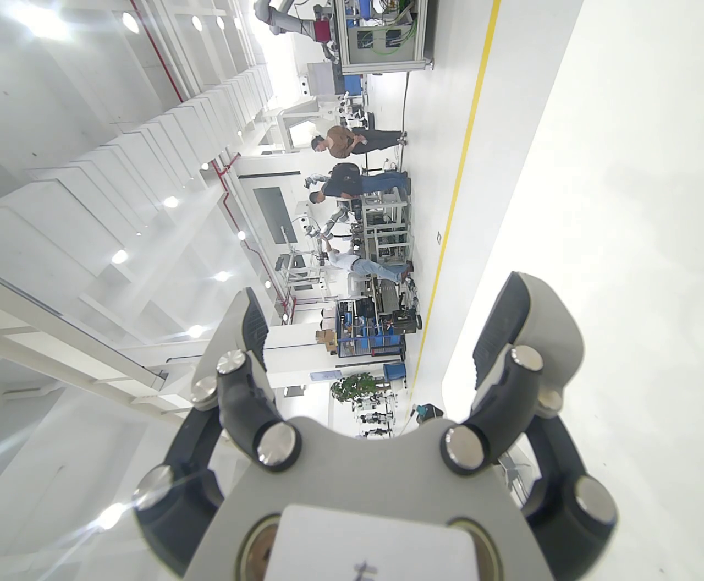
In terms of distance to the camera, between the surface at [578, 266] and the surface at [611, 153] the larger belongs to the surface at [578, 266].
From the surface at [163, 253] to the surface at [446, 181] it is four hundred twenty centimetres.
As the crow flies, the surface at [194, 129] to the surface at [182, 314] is three hundred nine centimetres.
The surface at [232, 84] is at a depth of four hundred nine centimetres.
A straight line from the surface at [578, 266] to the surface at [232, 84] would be five hundred fifty-six centimetres long.
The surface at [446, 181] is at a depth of two hundred forty-six centimetres.
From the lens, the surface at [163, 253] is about three hundred seventy-three centimetres away.
